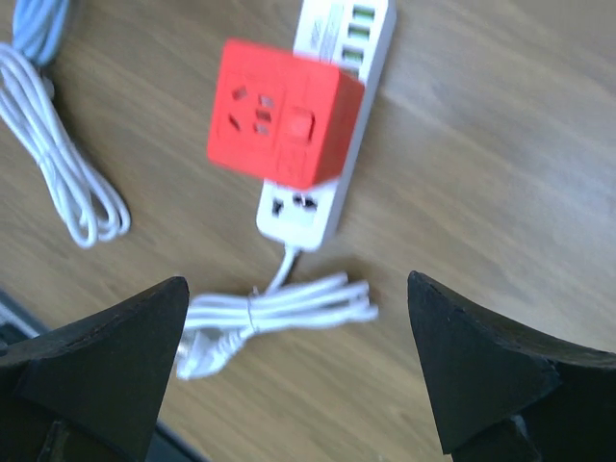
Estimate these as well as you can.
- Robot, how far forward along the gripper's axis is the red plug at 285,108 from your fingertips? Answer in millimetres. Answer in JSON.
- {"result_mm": 84}
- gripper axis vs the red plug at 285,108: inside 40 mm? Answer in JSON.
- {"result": true}
